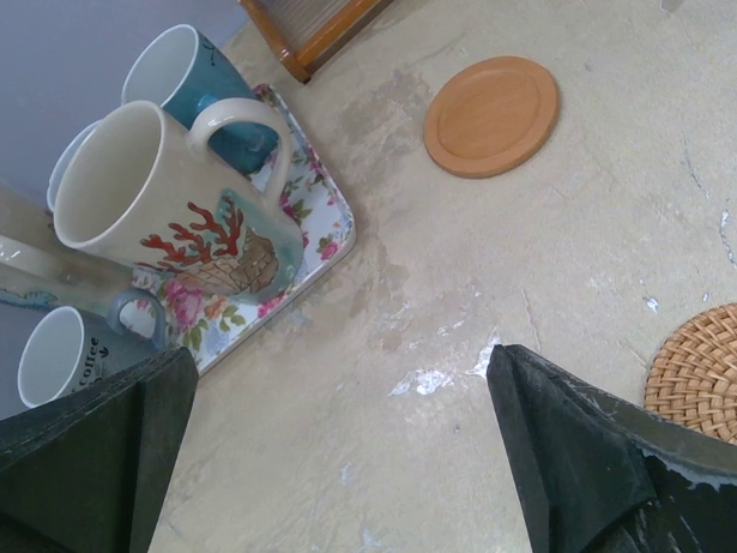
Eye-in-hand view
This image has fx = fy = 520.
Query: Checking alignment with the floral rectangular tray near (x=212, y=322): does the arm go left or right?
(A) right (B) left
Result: B
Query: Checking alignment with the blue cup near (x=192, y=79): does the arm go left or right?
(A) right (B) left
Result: B
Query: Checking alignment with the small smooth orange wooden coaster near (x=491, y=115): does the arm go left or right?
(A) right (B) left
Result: A
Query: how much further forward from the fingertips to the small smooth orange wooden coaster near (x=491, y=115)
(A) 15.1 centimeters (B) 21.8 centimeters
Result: B
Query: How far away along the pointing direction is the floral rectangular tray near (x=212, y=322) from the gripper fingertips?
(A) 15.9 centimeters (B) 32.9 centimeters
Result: A
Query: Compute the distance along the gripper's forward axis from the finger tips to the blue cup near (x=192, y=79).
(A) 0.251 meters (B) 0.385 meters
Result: A
